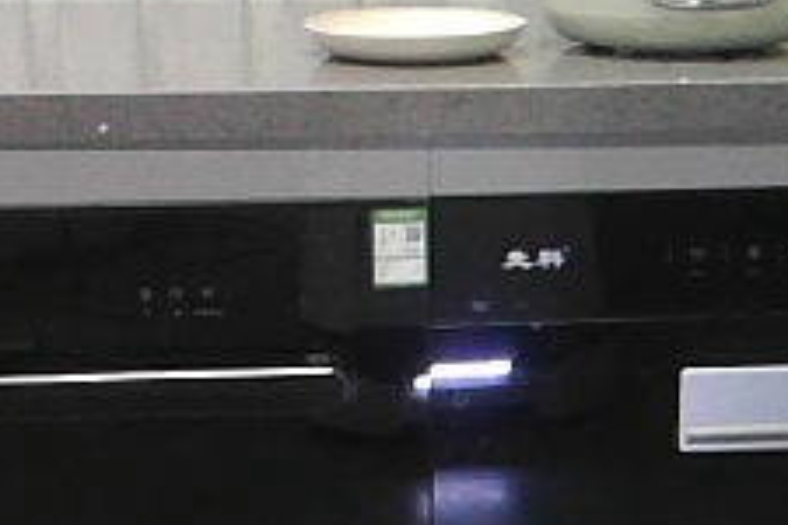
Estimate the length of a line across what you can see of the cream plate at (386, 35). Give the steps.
True size ~ 17.5 cm
Opposite edges: (313, 35), (520, 35)
Apparent size = 520 - 313 = 207 px
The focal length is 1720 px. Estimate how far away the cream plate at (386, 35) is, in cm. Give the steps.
Distance = focal length * true size / apparent size = 1720 * 17.5 / 207 = 145.4 cm
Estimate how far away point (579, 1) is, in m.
1.488
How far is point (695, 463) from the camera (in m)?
1.473
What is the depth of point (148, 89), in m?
1.352
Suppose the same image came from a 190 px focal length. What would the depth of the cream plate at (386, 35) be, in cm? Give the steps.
Distance = focal length * true size / apparent size = 190 * 17.5 / 207 = 16.1 cm
